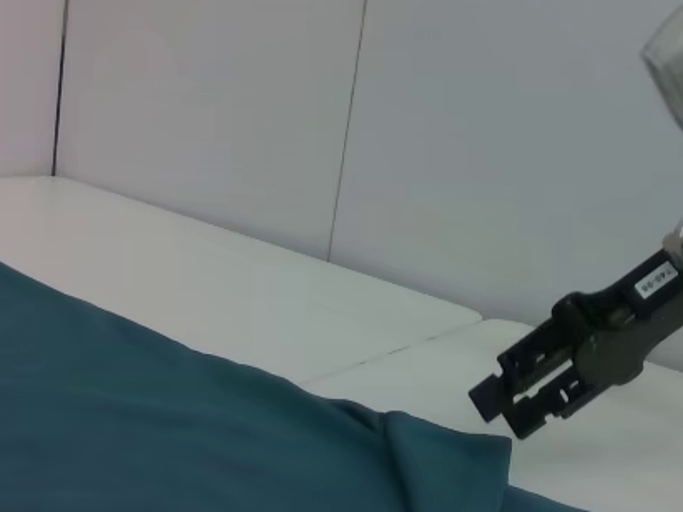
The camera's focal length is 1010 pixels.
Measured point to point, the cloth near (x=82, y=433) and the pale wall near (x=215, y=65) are 61.5 cm apart.
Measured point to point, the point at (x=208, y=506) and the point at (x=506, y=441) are 19.3 cm apart.
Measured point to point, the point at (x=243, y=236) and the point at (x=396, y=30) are 27.7 cm apart.
